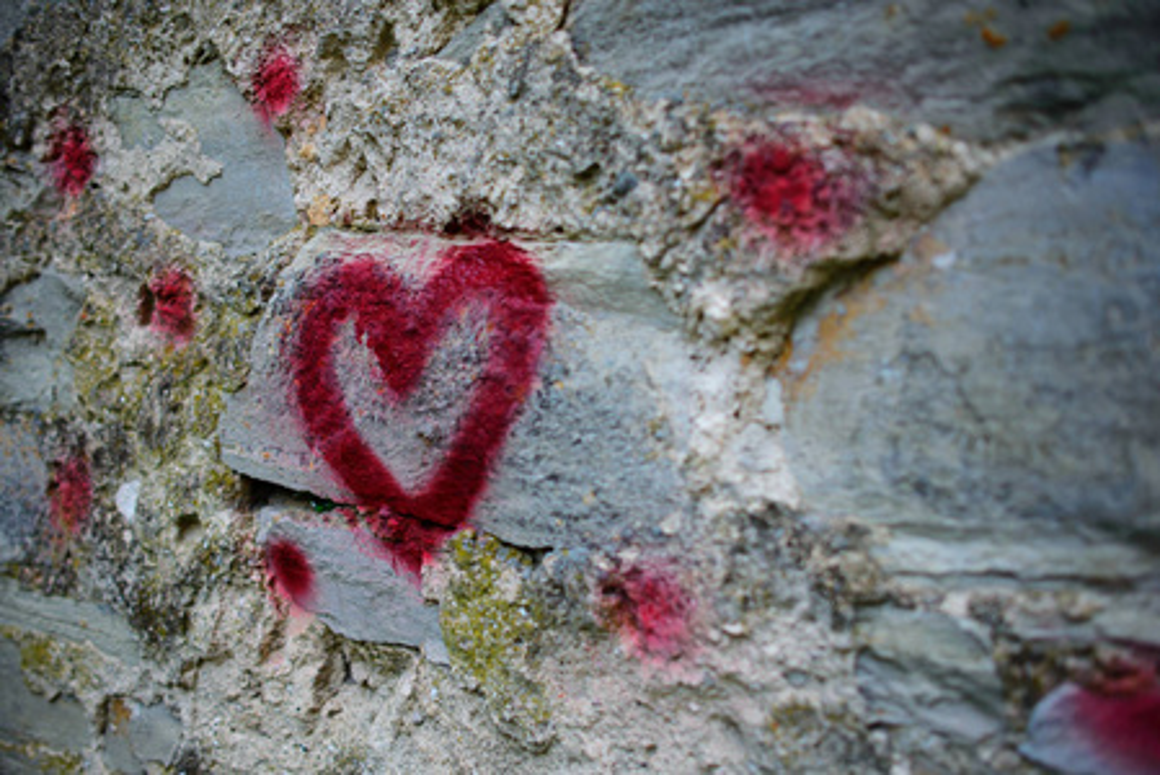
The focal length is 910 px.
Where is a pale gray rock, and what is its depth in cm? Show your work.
Location: (556, 424)
Opposite edges: (231, 399), (665, 419)
Span in the image = √((665 − 231)² + (419 − 399)²) = 434 px
Physical span ≈ 23.0 cm
Distance = focal length × physical span ÷ span in the image = 910 × 23.0 ÷ 434 = 48.2 cm
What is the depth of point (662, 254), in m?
0.451
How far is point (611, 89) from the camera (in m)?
0.465
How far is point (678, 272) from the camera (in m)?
0.450
